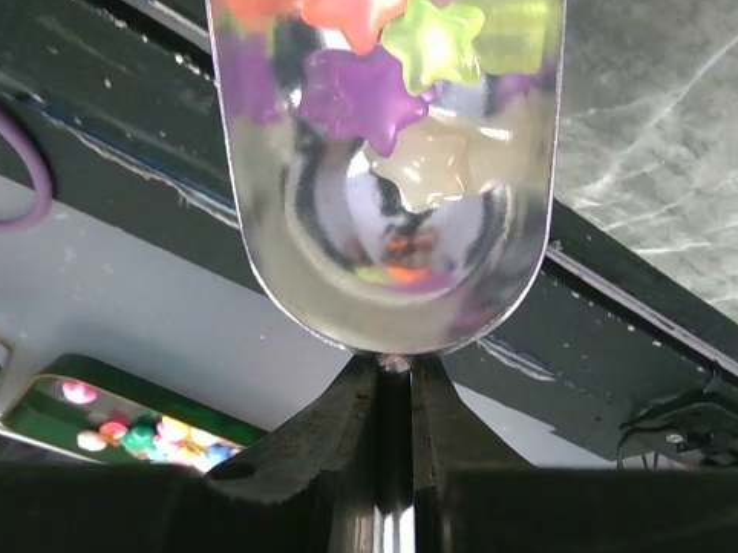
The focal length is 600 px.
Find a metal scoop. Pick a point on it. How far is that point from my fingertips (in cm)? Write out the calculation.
Where the fingertips would meet: pixel (396, 359), depth: about 14.9 cm
Metal scoop: pixel (388, 49), depth: about 10.1 cm
Ahead = object depth - fingertip depth = 10.1 - 14.9 = -4.8 cm
Right of the fingertips: about 0.0 cm
Down from the fingertips: about -5.8 cm
Total distance = sqrt(ahead^2 + right^2 + down^2) = sqrt((-4.8)^2 + 0.0^2 + (-5.8)^2) = 7.5 cm
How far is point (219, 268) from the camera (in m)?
0.317
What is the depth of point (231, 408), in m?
0.469
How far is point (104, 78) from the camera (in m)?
0.232
